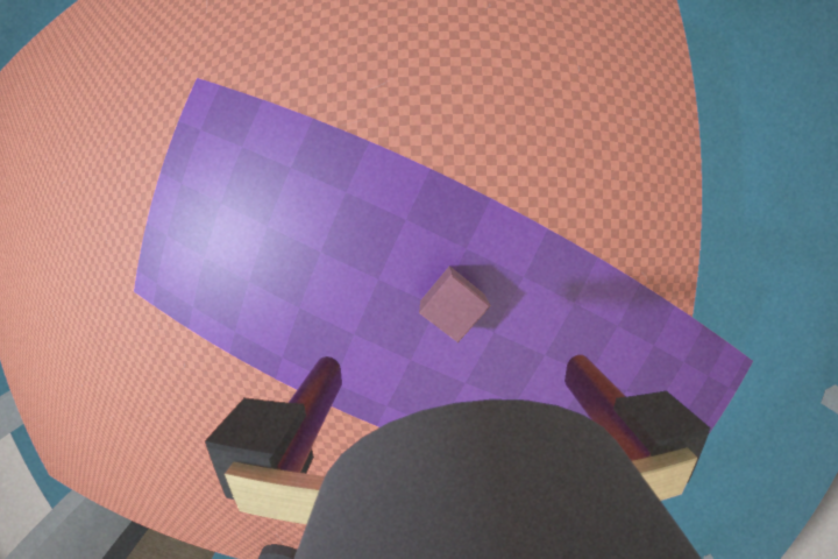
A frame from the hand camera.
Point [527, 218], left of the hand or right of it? right
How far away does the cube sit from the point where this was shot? 9.6 inches
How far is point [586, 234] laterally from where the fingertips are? right: 4.6 inches
